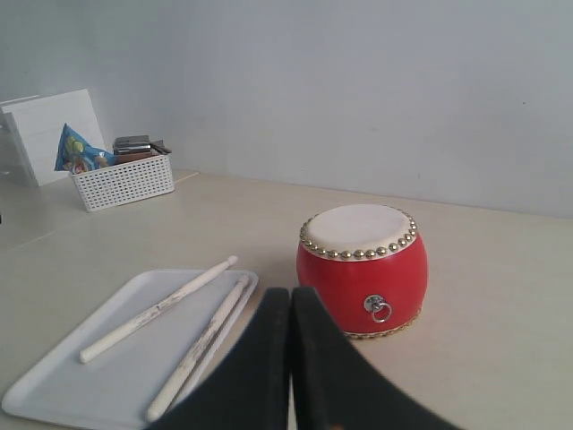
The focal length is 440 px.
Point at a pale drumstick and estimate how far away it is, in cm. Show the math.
Position in the image: (152, 313)
Opposite edges: (79, 359), (236, 257)
Size in pixels = sqrt((236 - 79)^2 + (359 - 257)^2) = 187 px
Actual size ≈ 23.0 cm
Distance = focal length * actual size / size in pixels = 440 * 23.0 / 187 = 54.1 cm
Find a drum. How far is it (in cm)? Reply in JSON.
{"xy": [361, 255], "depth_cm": 41.1}
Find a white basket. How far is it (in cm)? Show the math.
Position in the image: (140, 179)
Opposite edges: (119, 165), (127, 202)
Size in pixels = sqrt((127 - 119)^2 + (202 - 165)^2) = 38 px
Actual size ≈ 8.8 cm
Distance = focal length * actual size / size in pixels = 440 * 8.8 / 38 = 101.9 cm
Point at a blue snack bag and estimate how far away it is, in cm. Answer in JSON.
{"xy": [78, 157], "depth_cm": 97.4}
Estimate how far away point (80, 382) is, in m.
0.458
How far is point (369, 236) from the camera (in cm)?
42.9
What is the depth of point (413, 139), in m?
0.714
